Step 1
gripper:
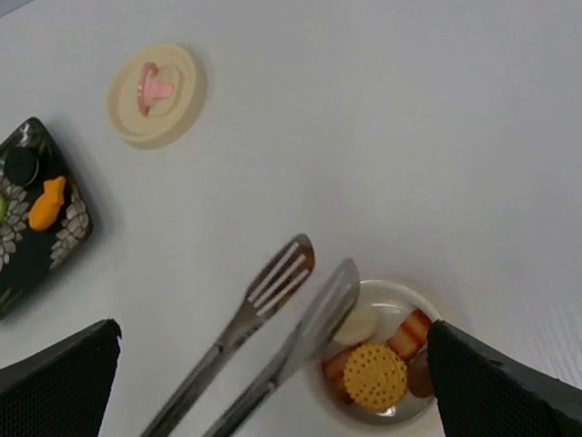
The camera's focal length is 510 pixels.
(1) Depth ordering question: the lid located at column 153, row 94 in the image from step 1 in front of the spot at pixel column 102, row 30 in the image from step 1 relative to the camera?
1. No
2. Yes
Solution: 2. Yes
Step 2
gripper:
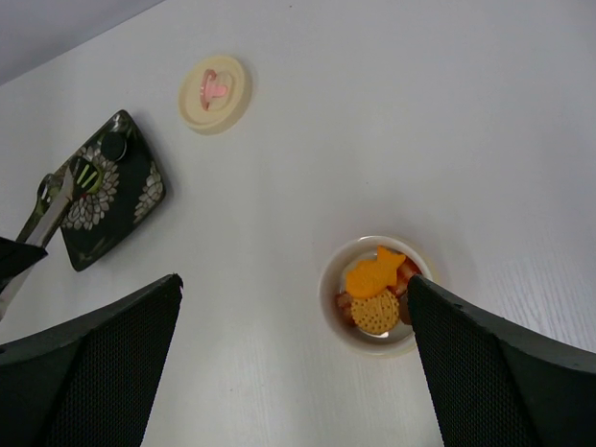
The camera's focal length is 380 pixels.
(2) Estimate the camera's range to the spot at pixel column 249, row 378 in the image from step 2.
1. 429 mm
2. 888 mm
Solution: 1. 429 mm
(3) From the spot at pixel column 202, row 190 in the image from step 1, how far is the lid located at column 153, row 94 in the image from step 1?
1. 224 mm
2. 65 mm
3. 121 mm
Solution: 3. 121 mm
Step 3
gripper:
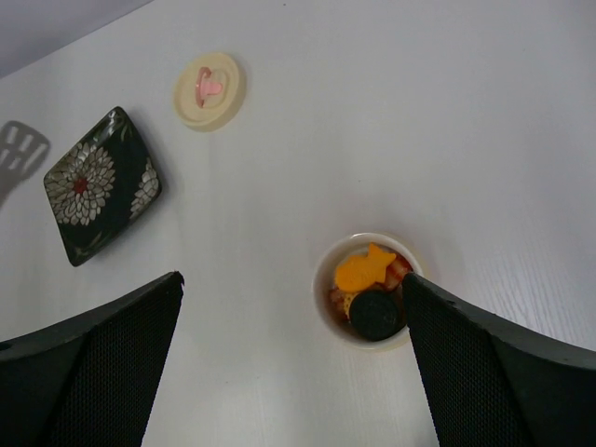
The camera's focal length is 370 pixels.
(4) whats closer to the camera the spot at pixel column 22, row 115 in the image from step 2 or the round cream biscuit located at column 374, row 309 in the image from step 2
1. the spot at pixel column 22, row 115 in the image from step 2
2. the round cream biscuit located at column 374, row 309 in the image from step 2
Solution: 2. the round cream biscuit located at column 374, row 309 in the image from step 2
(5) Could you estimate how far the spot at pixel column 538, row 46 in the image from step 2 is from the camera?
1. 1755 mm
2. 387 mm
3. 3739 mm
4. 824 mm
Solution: 2. 387 mm
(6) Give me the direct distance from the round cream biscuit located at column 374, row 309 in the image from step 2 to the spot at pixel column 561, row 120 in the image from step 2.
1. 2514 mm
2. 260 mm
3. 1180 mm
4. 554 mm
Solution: 2. 260 mm
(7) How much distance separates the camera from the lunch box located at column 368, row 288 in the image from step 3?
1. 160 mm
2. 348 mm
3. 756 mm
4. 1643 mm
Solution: 2. 348 mm
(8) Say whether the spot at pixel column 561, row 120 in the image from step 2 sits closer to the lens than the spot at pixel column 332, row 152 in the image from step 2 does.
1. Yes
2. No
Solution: 1. Yes
